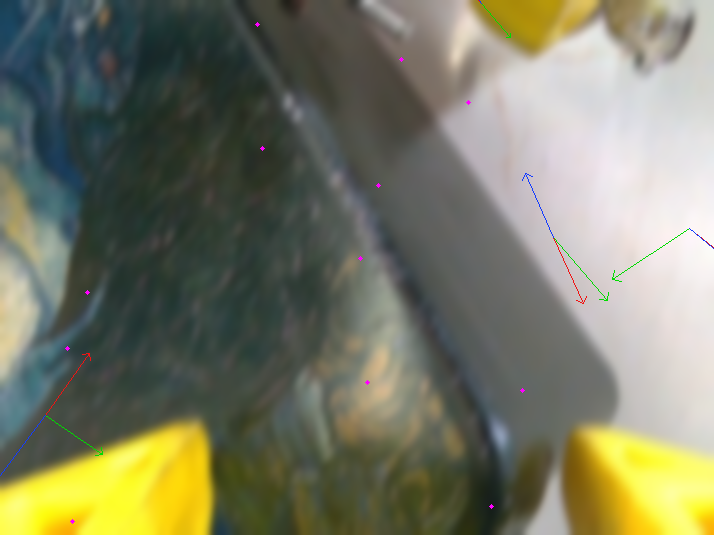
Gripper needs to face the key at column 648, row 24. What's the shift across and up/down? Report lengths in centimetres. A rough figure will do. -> Move 5 cm right and 6 cm up.
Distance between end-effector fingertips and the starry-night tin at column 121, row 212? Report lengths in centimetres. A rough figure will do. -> The gap is 6 cm.
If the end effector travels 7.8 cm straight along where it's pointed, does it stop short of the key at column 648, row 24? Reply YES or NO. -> NO
